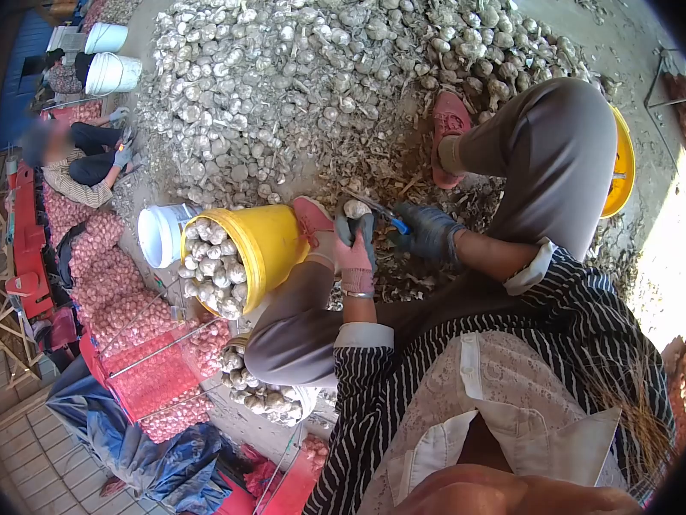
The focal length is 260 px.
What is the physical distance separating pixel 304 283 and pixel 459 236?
40.8 cm

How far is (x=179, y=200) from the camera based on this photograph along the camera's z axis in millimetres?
1094

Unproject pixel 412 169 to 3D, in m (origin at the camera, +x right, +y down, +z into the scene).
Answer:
(0.191, -0.237, 0.671)

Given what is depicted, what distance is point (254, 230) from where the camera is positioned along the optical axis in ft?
2.00

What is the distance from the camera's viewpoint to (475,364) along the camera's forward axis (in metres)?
0.25

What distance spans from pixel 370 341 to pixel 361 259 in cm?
13.7

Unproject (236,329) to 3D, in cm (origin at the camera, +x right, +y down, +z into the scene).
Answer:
(-50.9, 34.9, 116.1)

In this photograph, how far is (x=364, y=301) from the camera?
1.475 ft

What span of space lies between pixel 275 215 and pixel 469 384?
2.167ft

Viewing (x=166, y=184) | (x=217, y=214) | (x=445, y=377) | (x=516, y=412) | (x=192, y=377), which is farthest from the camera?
(x=192, y=377)

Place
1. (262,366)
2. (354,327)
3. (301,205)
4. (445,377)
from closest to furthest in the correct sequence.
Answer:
(445,377)
(354,327)
(262,366)
(301,205)

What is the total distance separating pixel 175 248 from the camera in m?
0.87

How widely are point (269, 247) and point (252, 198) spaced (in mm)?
361

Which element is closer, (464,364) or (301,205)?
(464,364)

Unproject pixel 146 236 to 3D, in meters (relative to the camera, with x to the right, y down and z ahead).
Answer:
(-0.829, -0.087, 0.882)

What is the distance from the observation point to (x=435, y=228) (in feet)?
1.30

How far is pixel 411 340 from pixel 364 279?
13.6 centimetres

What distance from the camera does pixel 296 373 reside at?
19.42 inches

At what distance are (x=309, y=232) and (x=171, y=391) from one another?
154.1 cm

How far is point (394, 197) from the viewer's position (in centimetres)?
69.8

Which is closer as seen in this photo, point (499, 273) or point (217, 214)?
point (499, 273)

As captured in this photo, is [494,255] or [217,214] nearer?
[494,255]

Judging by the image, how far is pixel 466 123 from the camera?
0.54 m
